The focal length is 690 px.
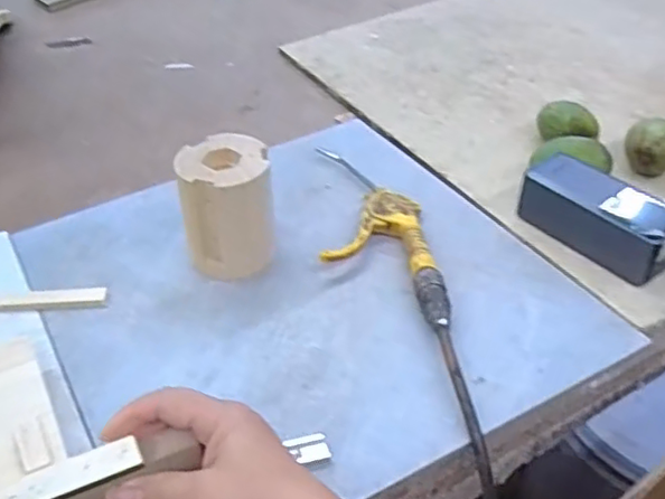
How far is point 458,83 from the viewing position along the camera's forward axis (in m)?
0.835

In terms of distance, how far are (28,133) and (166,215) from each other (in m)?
0.259

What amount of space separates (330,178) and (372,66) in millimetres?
238

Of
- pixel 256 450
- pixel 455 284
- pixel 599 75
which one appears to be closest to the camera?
pixel 256 450

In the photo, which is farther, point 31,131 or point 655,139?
point 31,131

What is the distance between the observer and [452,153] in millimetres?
730

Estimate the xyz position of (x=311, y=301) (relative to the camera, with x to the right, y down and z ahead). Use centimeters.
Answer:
(-1.8, 4.3, 57.6)

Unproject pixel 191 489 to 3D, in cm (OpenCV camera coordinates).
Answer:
(-6.6, 11.3, 32.1)

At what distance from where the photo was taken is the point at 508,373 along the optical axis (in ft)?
1.713

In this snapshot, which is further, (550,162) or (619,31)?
(619,31)

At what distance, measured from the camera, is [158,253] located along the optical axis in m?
0.615

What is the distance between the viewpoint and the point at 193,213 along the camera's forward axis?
55.5 cm

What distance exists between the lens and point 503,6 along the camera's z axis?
996mm

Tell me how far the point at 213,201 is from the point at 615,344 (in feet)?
1.062

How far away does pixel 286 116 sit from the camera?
799mm

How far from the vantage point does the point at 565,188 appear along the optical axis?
0.620 m

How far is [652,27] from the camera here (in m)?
0.941

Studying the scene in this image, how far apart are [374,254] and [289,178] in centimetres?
13.9

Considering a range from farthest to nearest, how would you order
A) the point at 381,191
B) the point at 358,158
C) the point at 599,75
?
1. the point at 599,75
2. the point at 358,158
3. the point at 381,191

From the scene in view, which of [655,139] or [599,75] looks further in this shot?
[599,75]

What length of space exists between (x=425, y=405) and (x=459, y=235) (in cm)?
19.4

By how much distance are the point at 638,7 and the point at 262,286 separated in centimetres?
71.7

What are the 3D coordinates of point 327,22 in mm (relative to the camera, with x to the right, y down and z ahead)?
(-9, -335, 1035)
